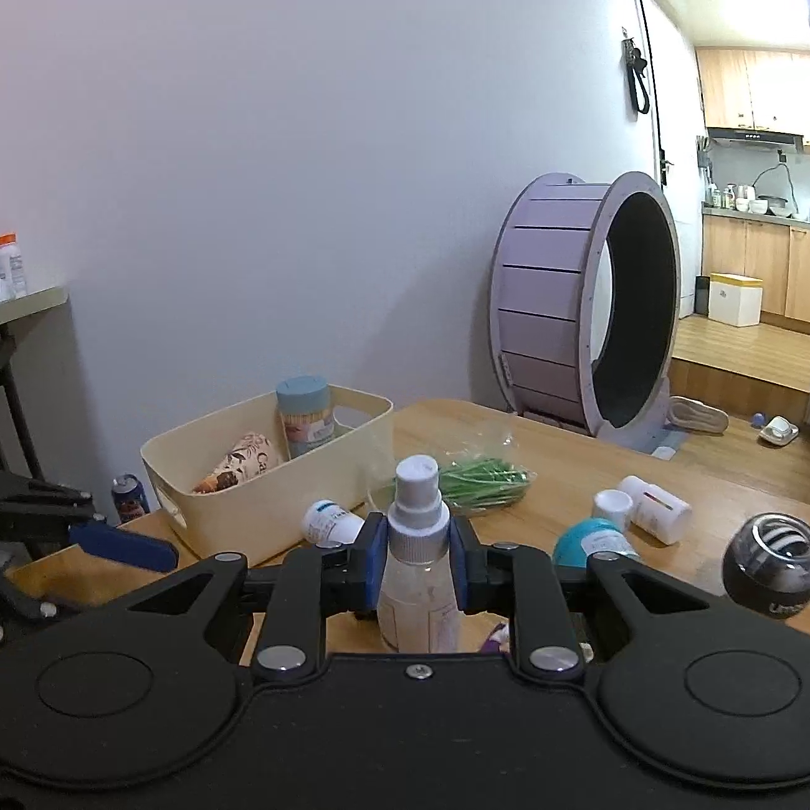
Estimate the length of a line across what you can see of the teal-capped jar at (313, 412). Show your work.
Physical span ≈ 4.8 cm
Opposite edges: (282, 420), (332, 408)
Span in pixels = √((332 − 282)² + (420 − 408)²) = 51 px
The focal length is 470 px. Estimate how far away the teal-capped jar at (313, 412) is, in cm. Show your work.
Depth = focal length × physical span / span in pixels = 470 × 4.8 / 51 = 44.2 cm
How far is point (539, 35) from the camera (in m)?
1.21
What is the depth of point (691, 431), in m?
1.59
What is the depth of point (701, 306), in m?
2.80
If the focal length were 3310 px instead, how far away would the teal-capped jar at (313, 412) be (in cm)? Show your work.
Depth = focal length × physical span / span in pixels = 3310 × 4.8 / 51 = 311.5 cm
